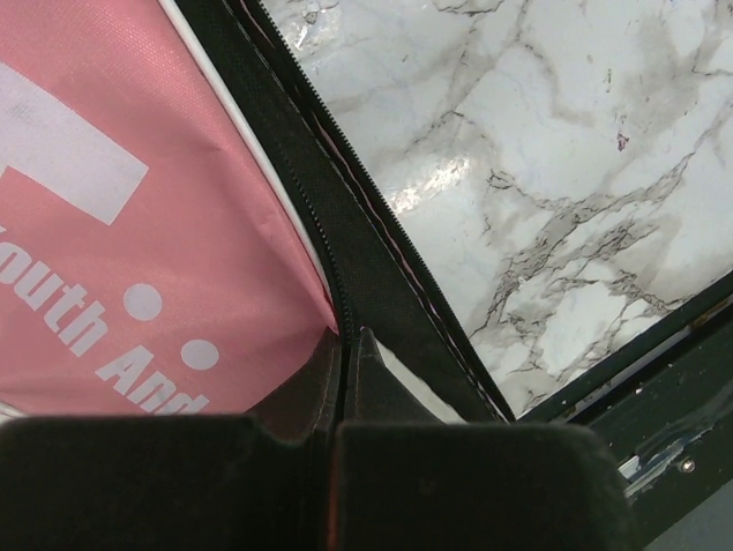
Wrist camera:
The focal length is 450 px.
Does the spot at pixel (431,52) sit beyond the 9cm mark from the camera? Write 1 for yes and 0 for no.
Answer: 1
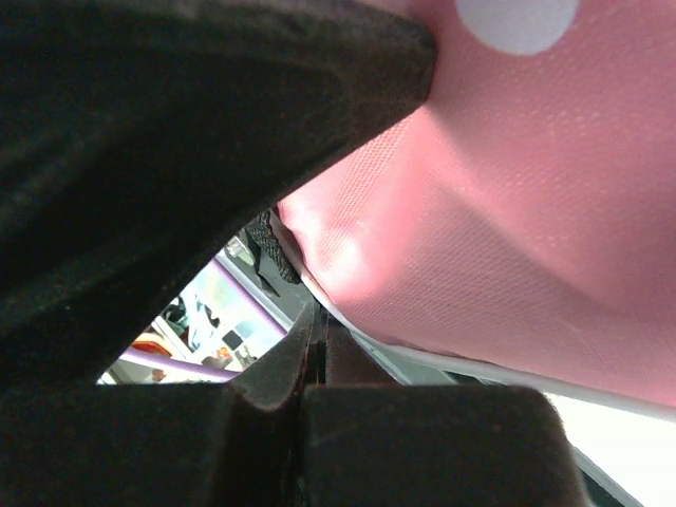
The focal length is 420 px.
Does the spot at pixel (243,469) sit beyond the 1.8cm mark from the camera? Write 1 for yes and 0 for no.
Answer: 1
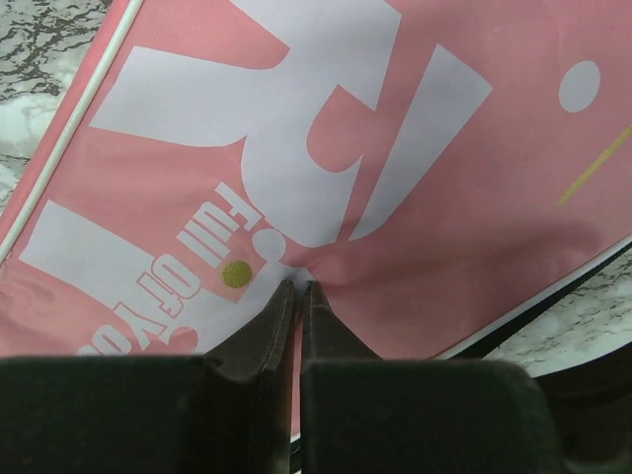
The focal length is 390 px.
Does the spot at pixel (222,315) sit beyond the 20cm mark from the camera? Write 1 for yes and 0 for no.
Answer: 0
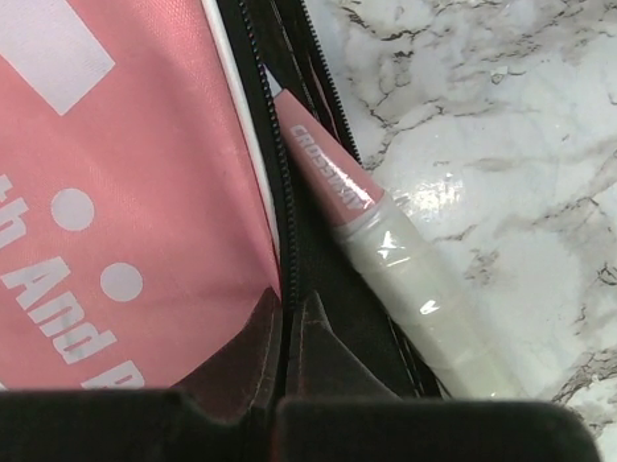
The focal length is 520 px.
Does the spot at pixel (128,106) sit beyond the 7cm mark from the camera? Write 1 for yes and 0 for no.
Answer: 1
